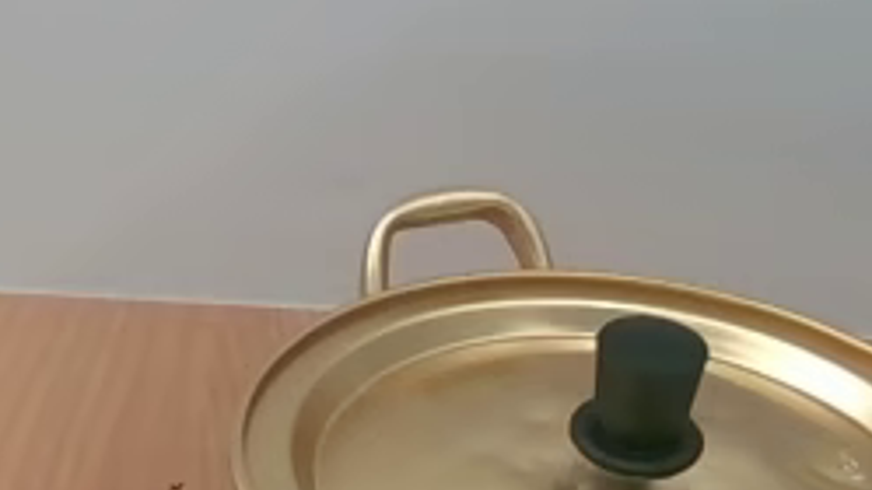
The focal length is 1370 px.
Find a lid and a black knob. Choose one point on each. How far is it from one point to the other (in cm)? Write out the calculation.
Lid: pixel (485, 467), depth ≈ 28.5 cm
Black knob: pixel (632, 425), depth ≈ 27.9 cm
Difference in the image plane ≈ 3.1 cm
Depth difference = 28.5 − 27.9 = 0.6 cm
Total distance = √(difference in the image plane² + depth difference²) = √(3.1² + 0.6²) = 3.2 cm
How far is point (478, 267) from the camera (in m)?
0.493
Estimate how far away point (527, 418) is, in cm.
30.0
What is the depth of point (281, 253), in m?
0.492
